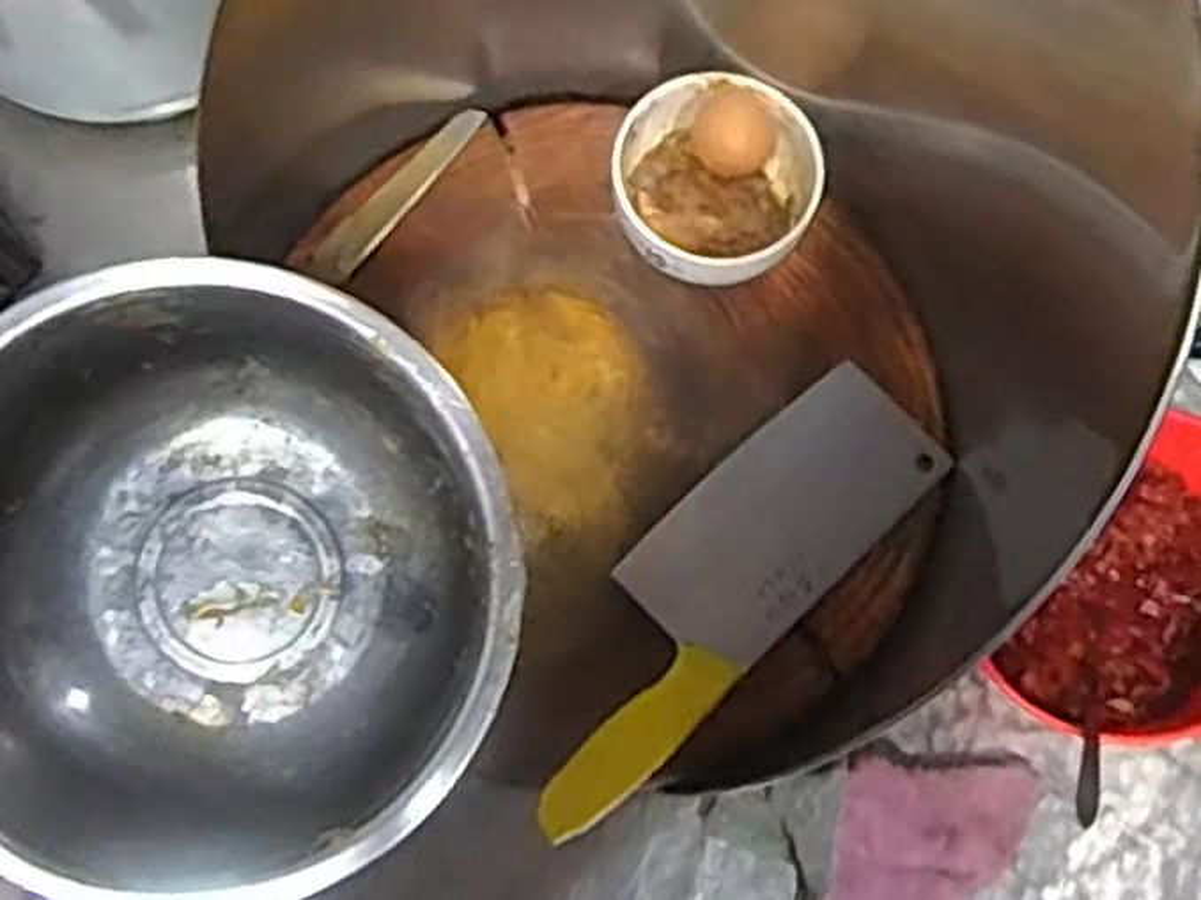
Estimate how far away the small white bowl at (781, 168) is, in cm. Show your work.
Edges: (609, 170), (825, 170)
Actual size ≈ 11.4 cm
Size in the image = 825 − 609 = 216 px
Focal length ≈ 1240 px
Distance from the camera = focal length × actual size / size in the image = 1240 × 11.4 / 216 = 65.4 cm
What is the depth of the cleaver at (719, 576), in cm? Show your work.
Edges: (915, 420), (535, 812)
Actual size ≈ 27.2 cm
Size in the image = √((915 − 535)² + (812 − 420)²) = 546 px
Distance from the camera = focal length × actual size / size in the image = 1240 × 27.2 / 546 = 61.8 cm
